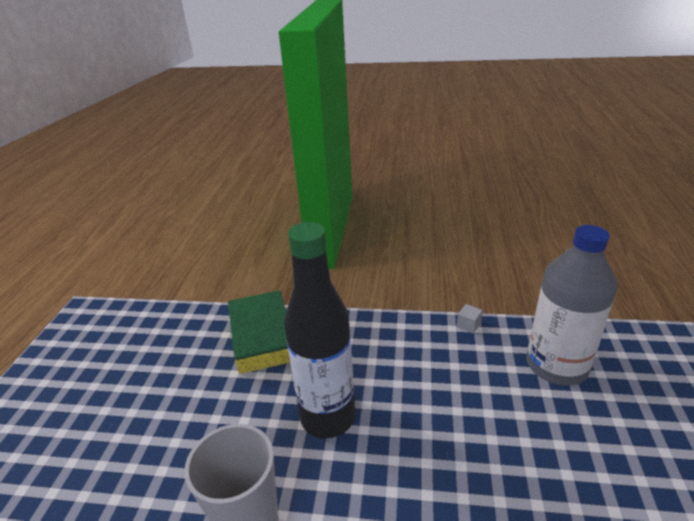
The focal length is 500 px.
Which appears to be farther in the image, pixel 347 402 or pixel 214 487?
pixel 347 402

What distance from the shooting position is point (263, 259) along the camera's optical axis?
204.0 cm

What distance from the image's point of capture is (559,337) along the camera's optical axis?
519mm

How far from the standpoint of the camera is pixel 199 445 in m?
0.38

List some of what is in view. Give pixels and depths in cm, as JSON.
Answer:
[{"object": "cube", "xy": [469, 319], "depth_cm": 61.7}, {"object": "bottle", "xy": [318, 338], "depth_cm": 43.3}, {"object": "sponge", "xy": [258, 332], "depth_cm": 60.6}]

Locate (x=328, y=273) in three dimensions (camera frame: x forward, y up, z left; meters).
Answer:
(0.425, -0.011, 0.016)

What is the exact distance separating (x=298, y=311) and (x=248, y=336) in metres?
0.19

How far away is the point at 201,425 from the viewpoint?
53.3 centimetres

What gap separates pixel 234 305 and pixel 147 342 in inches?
4.76

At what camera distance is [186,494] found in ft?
1.54

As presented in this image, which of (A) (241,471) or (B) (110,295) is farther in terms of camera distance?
(B) (110,295)

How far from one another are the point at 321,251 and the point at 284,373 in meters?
0.24

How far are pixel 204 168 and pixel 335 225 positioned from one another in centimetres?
124.4

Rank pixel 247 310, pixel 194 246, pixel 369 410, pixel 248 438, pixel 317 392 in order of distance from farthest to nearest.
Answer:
pixel 194 246 > pixel 247 310 > pixel 369 410 > pixel 317 392 > pixel 248 438

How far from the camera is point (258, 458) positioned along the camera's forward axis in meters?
0.41

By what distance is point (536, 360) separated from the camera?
559 mm

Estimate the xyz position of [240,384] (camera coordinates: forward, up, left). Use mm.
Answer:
(578, -144, 123)

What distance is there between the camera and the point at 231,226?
7.467 feet
